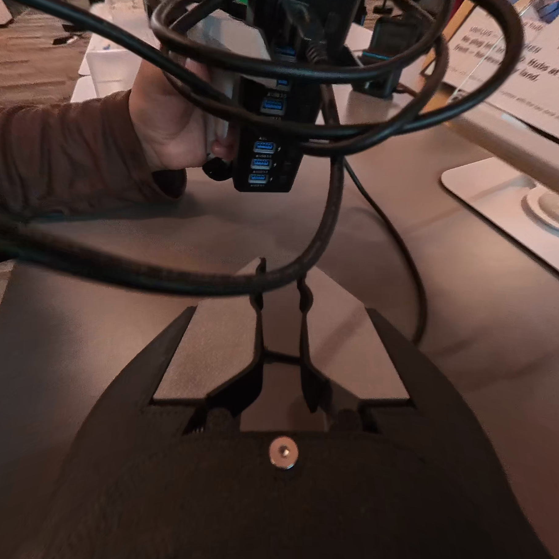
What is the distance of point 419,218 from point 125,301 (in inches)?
11.53

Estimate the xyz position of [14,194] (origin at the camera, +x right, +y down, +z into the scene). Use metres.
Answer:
(-0.248, -0.080, 0.237)

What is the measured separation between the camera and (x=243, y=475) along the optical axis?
0.151 ft

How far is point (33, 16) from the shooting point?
3989 mm

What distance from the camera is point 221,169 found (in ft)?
0.790

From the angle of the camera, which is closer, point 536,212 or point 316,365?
point 316,365

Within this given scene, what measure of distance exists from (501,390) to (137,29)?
110.5 cm

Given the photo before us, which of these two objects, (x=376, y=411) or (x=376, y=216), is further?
(x=376, y=216)

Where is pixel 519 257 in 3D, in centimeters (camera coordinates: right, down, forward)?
(22.7, -2.0, 22.9)

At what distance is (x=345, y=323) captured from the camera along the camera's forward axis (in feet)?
0.286

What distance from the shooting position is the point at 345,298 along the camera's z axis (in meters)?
0.099

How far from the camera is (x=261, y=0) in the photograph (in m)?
0.114

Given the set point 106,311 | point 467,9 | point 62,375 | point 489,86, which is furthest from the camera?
point 467,9

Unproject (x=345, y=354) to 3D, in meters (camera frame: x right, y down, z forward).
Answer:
(0.021, 0.023, 0.075)

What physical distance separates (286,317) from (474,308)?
0.152m

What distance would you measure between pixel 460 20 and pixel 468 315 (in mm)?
261

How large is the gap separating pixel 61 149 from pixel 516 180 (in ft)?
1.585

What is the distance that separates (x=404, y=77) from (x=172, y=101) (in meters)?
0.543

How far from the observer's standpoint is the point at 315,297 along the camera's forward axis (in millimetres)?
100

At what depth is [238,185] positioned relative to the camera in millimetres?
199

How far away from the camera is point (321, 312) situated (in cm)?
9.2

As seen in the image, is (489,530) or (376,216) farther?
(376,216)

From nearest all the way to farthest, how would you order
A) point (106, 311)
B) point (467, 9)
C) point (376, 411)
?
point (376, 411)
point (106, 311)
point (467, 9)
